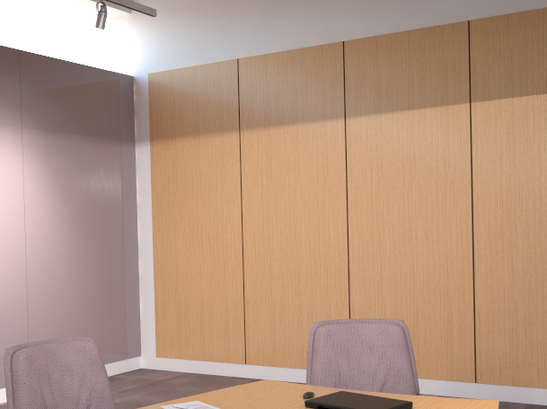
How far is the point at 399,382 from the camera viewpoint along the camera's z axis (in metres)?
3.79

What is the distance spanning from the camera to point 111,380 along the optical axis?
748 cm

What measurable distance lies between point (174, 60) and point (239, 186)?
1.48m

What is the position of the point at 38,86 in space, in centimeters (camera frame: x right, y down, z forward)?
(-210, -106, 707)

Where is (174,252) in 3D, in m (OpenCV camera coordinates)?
(-0.99, 0.48, 7.95)

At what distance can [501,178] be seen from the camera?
21.0ft

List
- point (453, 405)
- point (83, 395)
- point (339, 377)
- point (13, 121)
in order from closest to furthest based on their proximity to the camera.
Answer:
point (453, 405) < point (83, 395) < point (339, 377) < point (13, 121)

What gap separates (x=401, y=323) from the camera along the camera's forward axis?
392 centimetres

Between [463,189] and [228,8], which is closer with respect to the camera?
[463,189]

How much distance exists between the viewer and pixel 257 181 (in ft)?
24.6

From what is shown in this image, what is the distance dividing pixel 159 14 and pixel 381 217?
3.14 metres

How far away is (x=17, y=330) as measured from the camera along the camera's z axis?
22.0 feet

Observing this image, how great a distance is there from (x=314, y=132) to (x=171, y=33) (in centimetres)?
193

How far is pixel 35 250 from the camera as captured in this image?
6.94 metres

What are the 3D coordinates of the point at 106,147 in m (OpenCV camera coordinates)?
(-1.65, -0.57, 7.84)

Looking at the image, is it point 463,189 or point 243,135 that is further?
point 243,135

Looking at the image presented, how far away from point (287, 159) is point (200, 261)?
1368 millimetres

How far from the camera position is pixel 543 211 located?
6.25 metres

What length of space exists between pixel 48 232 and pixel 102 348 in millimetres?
1330

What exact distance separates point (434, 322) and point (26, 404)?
4.23 meters

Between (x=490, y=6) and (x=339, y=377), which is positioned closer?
(x=339, y=377)

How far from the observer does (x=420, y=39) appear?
6.75 meters

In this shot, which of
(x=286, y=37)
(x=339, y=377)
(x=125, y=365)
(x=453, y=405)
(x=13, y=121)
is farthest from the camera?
(x=125, y=365)
